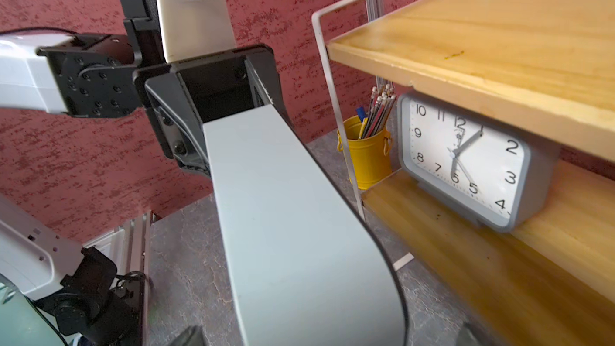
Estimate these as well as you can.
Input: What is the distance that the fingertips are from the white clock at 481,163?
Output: 23.7cm
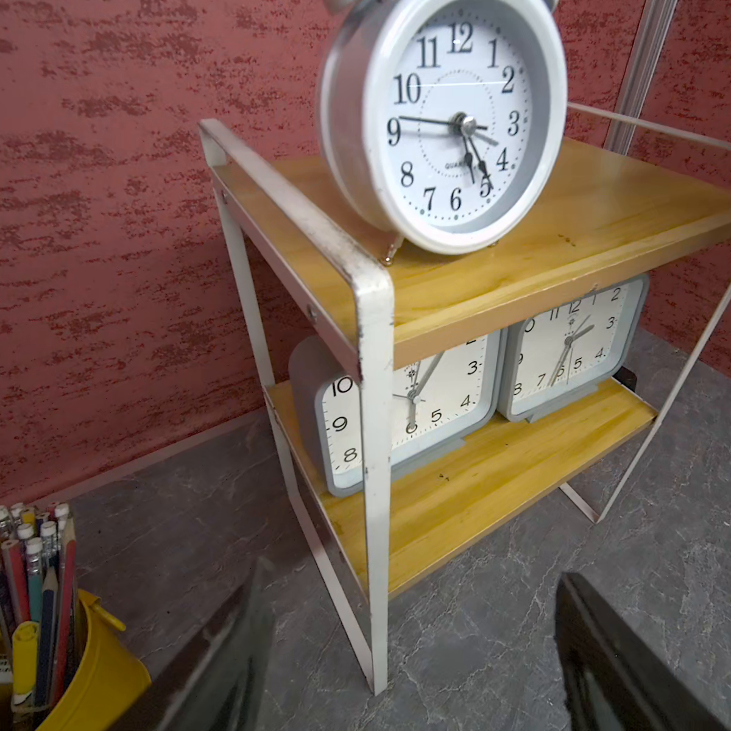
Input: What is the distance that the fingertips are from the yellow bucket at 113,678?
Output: 31.3cm
